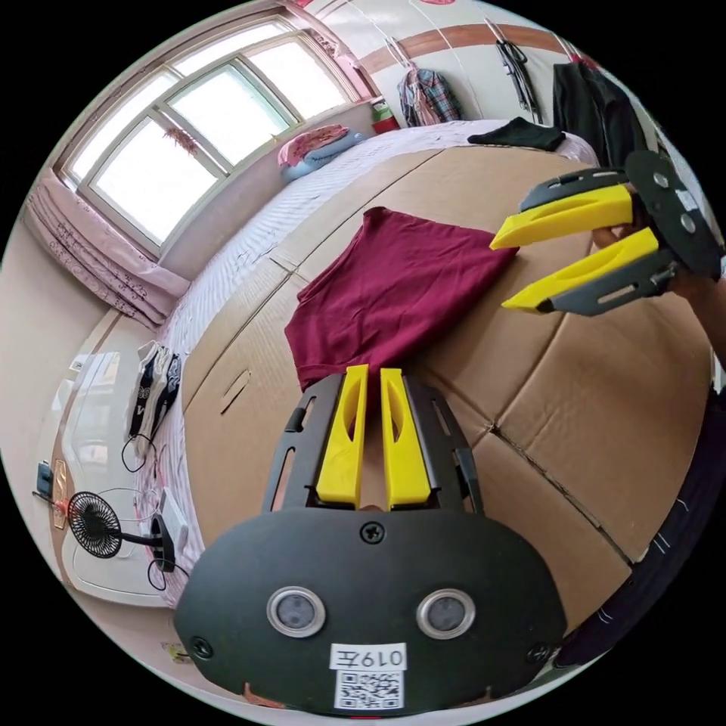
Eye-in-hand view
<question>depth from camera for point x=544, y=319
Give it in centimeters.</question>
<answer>About 19.1 centimeters from the camera.</answer>
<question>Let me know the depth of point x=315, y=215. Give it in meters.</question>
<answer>Maybe 0.665 meters.</answer>
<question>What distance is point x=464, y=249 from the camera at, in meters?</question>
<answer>Depth: 0.257 meters.</answer>
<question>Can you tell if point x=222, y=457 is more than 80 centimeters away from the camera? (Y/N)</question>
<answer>N</answer>
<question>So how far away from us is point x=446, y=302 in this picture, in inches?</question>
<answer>The depth is 9.1 inches.</answer>
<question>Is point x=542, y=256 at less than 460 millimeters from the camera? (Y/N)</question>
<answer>Y</answer>
